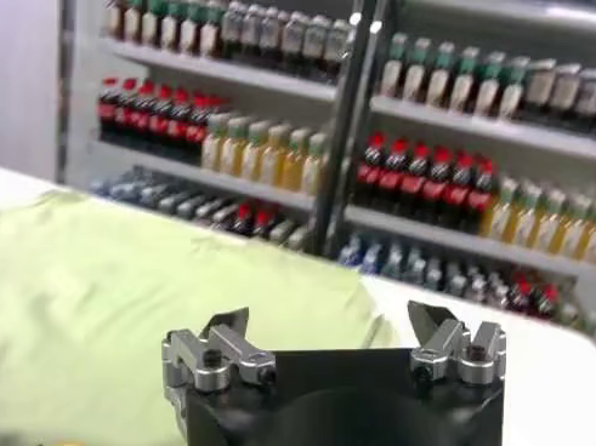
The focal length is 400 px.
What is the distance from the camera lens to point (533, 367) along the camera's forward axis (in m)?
0.33

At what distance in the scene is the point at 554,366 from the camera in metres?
0.34

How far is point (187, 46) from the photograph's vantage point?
101.1 centimetres

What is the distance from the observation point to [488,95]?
0.83 meters

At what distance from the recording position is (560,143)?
0.79m

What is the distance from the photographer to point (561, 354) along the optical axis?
0.35m

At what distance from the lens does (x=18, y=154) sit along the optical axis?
171.6 cm

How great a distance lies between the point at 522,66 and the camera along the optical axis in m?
0.83

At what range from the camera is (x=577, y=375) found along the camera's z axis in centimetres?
32.9
